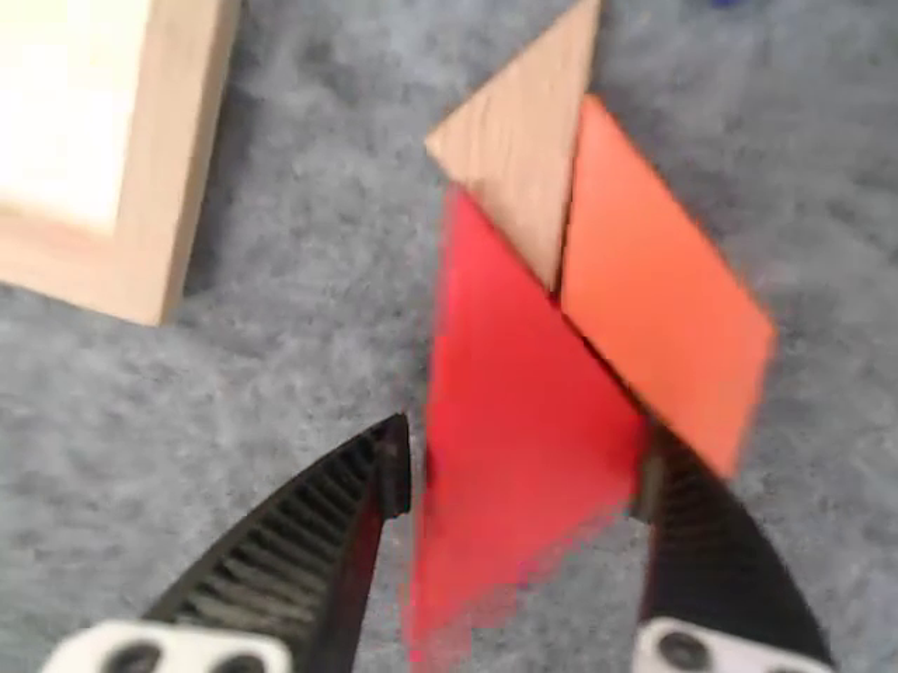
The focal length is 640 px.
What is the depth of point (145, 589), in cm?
14.7
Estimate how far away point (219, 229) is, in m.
0.113
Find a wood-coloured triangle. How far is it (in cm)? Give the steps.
Pixel: (526, 156)
Edge pixels: (439, 123), (574, 144)
Apparent size = √((574 - 439)² + (144 - 123)²) = 137 px
True size ≈ 2.1 cm
Distance from the camera = focal length · true size / apparent size = 640 · 2.1 / 137 = 9.8 cm
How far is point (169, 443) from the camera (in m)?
0.131
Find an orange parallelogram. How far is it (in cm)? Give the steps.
Pixel: (660, 295)
Edge pixels: (588, 340), (711, 243)
Apparent size = √((711 - 588)² + (340 - 243)²) = 157 px
True size ≈ 2.6 cm
Distance from the camera = focal length · true size / apparent size = 640 · 2.6 / 157 = 10.6 cm
